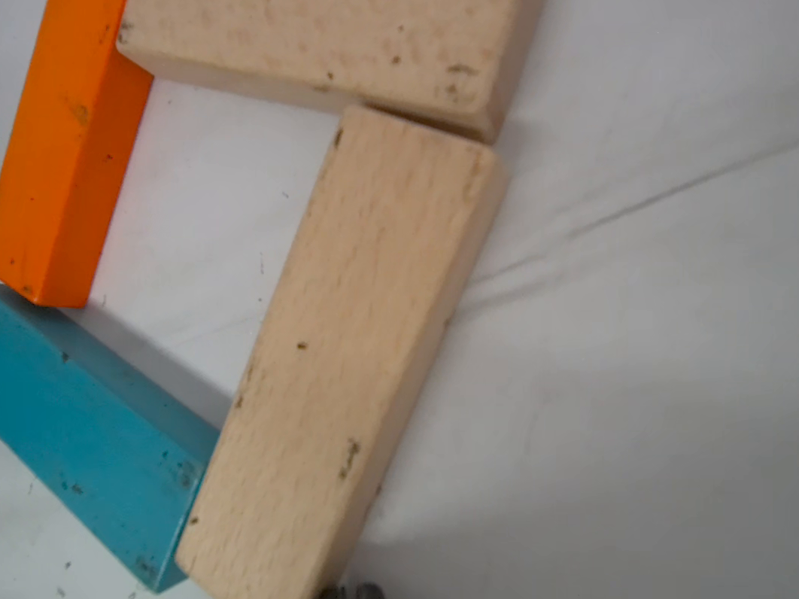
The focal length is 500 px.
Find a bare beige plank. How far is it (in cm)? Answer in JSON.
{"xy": [411, 184], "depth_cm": 8.3}
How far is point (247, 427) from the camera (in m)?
0.094
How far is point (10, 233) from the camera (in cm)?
12.8
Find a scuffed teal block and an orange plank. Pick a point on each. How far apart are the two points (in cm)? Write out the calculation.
Scuffed teal block: at (110, 441), depth ≈ 11.0 cm
Orange plank: at (85, 90), depth ≈ 11.9 cm
Gap across the image ≈ 7.6 cm
Depth gap = 11.9 - 11.0 = 0.9 cm
Total distance = sqrt(gap across the image^2 + depth gap^2) = sqrt(7.6^2 + 0.9^2) = 7.7 cm
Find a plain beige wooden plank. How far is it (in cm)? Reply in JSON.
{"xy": [326, 11], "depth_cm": 9.3}
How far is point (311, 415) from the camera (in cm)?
8.9
